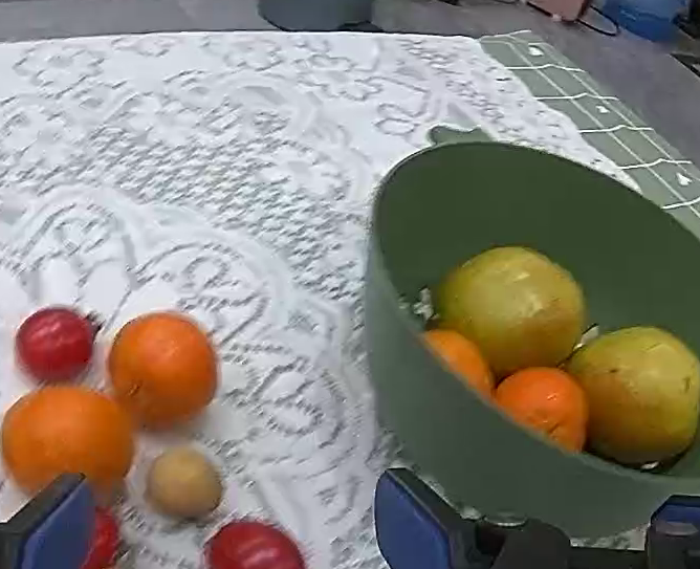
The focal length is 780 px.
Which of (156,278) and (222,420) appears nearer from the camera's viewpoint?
(222,420)

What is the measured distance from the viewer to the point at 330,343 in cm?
35.7

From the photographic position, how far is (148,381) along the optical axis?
0.901 feet

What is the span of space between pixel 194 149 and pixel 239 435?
0.663 feet

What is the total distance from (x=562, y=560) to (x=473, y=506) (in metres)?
0.194

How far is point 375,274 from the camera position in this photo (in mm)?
273

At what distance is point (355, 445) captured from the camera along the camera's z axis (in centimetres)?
31.8

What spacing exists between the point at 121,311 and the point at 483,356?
0.523 ft

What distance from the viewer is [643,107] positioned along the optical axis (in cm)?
183.4

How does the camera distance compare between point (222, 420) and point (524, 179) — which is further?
point (524, 179)

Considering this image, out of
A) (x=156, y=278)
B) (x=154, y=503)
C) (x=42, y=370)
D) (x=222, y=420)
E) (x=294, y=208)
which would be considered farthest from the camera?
(x=294, y=208)

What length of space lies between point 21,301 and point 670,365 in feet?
0.933

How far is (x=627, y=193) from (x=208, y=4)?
1399mm

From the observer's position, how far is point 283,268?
0.386 m

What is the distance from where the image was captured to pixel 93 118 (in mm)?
442

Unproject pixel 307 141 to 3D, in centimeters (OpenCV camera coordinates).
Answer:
(-2.5, -8.8, 48.1)

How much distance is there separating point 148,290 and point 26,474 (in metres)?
0.132

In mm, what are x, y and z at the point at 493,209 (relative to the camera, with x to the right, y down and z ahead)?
(71, -37, 381)

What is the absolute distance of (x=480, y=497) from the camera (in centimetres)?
27.7

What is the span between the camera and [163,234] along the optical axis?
383 mm

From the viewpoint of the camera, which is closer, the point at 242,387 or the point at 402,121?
the point at 242,387

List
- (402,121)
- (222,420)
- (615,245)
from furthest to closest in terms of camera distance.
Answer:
(402,121) → (615,245) → (222,420)

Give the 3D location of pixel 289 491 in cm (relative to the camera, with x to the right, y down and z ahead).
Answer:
(-2.2, 8.0, 29.3)
